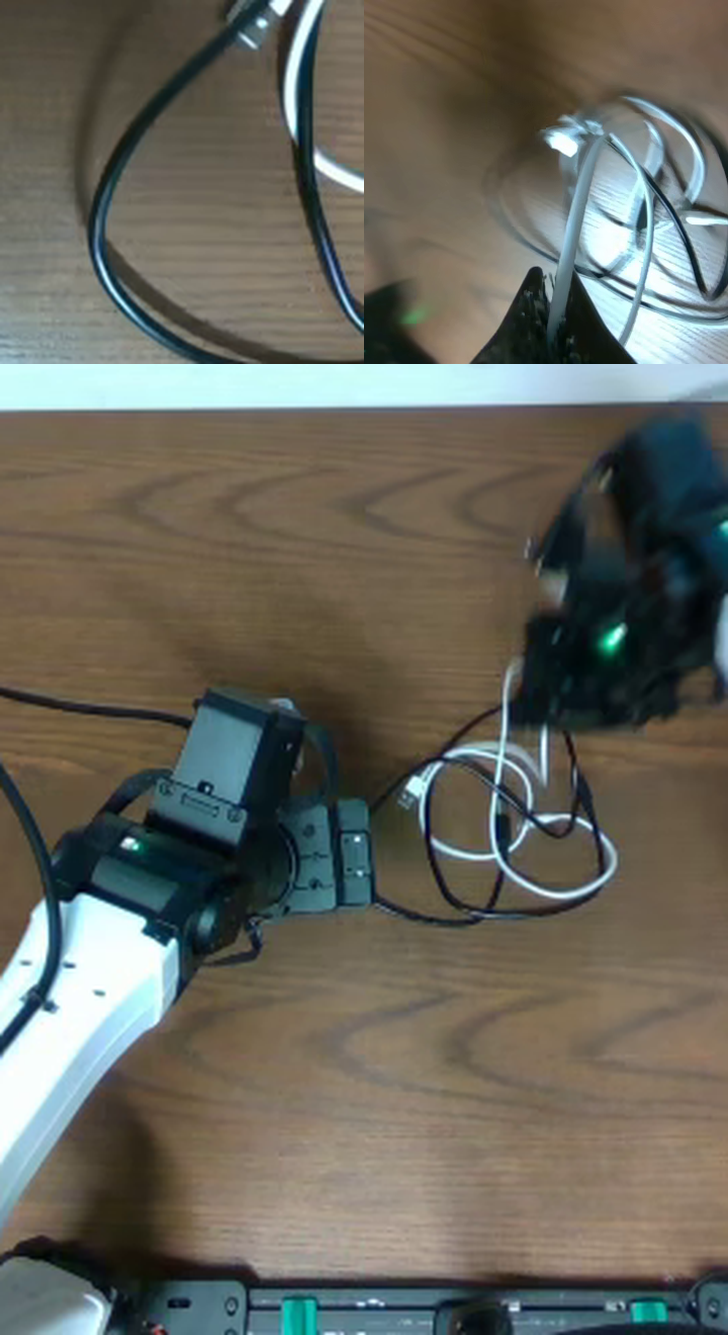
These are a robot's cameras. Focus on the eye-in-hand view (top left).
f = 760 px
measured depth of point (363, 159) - 9.3 inches
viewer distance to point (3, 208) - 7.8 inches
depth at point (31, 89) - 7.9 inches
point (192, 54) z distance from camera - 8.5 inches
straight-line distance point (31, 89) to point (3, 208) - 1.3 inches
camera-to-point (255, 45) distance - 8.7 inches
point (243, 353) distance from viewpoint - 8.8 inches
